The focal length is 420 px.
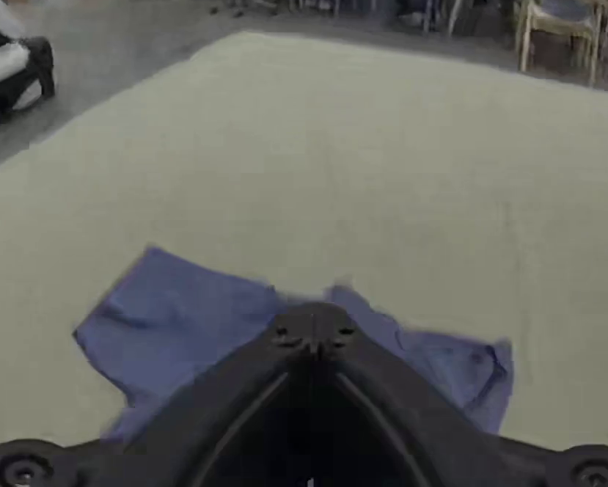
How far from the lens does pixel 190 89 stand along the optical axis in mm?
957

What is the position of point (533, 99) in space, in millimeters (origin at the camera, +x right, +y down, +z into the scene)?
(608, -347, 938)

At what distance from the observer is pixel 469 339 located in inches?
17.78

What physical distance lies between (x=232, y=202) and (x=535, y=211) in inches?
18.99

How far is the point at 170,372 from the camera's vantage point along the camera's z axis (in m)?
0.421

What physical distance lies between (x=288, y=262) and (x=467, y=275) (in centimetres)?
23.3

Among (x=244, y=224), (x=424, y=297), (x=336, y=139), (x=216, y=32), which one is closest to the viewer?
(x=424, y=297)

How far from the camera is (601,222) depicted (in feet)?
1.905

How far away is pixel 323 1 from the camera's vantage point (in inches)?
134.70

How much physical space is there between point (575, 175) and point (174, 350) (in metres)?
0.733

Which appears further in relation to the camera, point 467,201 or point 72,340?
point 467,201

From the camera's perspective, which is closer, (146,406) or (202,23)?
(146,406)

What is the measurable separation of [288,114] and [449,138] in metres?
0.342

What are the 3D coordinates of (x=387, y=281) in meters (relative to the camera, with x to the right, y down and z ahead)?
(0.103, 0.050, 0.520)

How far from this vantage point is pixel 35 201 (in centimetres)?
61.7

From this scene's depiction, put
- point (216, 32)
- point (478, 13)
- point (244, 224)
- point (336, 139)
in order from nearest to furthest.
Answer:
1. point (244, 224)
2. point (336, 139)
3. point (216, 32)
4. point (478, 13)

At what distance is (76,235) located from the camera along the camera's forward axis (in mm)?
567

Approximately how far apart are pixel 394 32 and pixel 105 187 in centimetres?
312.0

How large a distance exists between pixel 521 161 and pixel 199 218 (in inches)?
23.25

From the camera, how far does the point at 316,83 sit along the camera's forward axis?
98.6 cm

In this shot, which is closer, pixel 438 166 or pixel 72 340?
pixel 72 340

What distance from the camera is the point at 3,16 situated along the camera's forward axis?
1.612m

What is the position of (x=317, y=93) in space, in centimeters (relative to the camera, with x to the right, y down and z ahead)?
(3.3, -35.2, 93.6)
